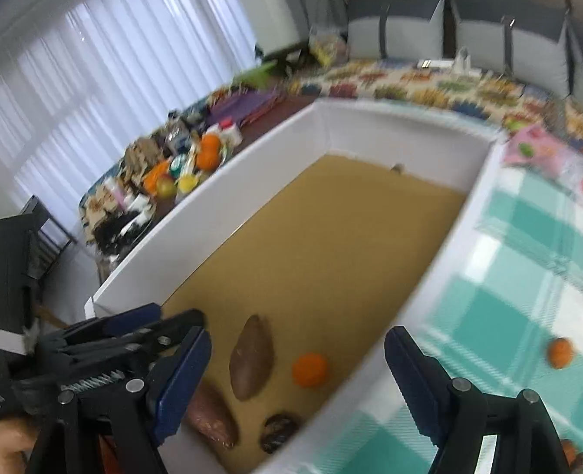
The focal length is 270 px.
1. Find the difference in distance from the camera, the point at (235, 334) versus the teal checked cloth at (509, 308). Report lengths in cm.
8.7 cm
2. Can you tell how far the patterned cloth at (423, 82) is from the camera (cm)?
78.7 cm
3. Which of the point at (431, 433) or the point at (263, 296) is the shorter distance from the camera?
the point at (431, 433)
